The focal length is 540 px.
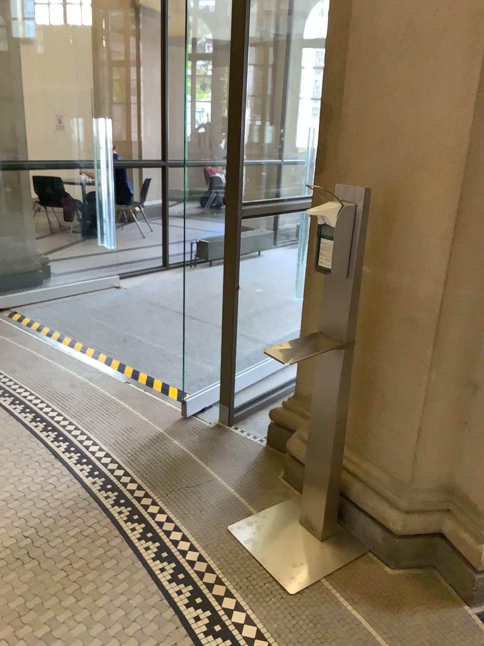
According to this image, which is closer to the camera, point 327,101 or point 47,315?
point 327,101

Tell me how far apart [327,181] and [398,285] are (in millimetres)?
610

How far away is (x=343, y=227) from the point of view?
1708 mm

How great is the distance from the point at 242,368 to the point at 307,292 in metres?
1.55

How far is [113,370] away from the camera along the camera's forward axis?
348 cm

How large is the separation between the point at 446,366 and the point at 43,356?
2.74 metres

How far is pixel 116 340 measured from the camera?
3.95 meters

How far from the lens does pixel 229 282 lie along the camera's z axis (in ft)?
8.68

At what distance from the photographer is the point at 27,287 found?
16.1 feet

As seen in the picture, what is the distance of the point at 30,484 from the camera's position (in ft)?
7.75

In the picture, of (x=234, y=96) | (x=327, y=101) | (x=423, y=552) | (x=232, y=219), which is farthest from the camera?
(x=232, y=219)

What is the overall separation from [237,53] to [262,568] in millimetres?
2088

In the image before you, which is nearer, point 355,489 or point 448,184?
point 448,184

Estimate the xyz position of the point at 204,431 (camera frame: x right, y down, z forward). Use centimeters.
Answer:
(-21, 58, 286)

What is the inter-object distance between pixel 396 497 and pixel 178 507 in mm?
882

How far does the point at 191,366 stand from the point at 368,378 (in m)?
1.78

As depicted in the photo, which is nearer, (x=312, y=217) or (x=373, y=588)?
(x=312, y=217)

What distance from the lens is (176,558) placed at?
1989 millimetres

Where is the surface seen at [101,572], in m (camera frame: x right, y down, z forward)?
(-0.50, 0.89, 1.91)

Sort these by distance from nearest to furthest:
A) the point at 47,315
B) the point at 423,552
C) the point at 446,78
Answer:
the point at 446,78
the point at 423,552
the point at 47,315

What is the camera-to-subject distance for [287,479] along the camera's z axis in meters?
2.45

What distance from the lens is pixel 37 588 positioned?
1.84 meters

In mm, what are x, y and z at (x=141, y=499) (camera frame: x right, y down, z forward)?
(-432, 757, 2293)
